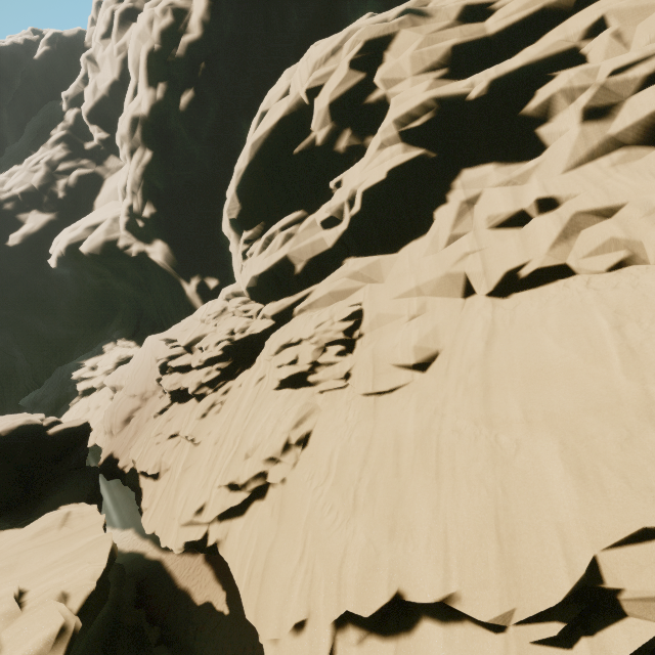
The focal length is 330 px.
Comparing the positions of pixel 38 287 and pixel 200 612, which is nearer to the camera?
pixel 200 612

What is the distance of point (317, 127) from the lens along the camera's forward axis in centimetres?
1525

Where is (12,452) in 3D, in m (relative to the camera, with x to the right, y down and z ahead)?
(-14.62, 5.83, 15.22)

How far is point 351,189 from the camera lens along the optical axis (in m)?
13.8

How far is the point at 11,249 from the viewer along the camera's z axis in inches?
1658

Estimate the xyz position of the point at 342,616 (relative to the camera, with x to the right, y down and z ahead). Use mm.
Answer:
(304, 5914, 6699)

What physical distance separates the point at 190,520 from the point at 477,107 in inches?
680

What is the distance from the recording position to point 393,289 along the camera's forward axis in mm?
12977

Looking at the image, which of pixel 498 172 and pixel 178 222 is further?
pixel 178 222

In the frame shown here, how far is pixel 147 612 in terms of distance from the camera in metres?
20.8

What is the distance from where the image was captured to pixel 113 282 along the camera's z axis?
38.6 m

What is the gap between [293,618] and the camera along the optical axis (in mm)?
7070

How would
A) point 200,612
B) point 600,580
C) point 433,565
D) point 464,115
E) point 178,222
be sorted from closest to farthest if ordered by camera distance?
point 600,580
point 433,565
point 464,115
point 200,612
point 178,222

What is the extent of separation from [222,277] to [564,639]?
103 feet

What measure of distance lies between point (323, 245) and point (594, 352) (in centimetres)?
1141

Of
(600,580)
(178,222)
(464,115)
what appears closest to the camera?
(600,580)

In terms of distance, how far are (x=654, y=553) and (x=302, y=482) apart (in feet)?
25.3

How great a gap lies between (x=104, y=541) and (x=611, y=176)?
17589 millimetres

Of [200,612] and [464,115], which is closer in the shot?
[464,115]

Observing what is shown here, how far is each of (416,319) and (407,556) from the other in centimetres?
730

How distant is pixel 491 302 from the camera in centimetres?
1038

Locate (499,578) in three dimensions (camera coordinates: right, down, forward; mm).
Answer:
(2783, 4055, 5285)

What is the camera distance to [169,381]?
18.1 meters
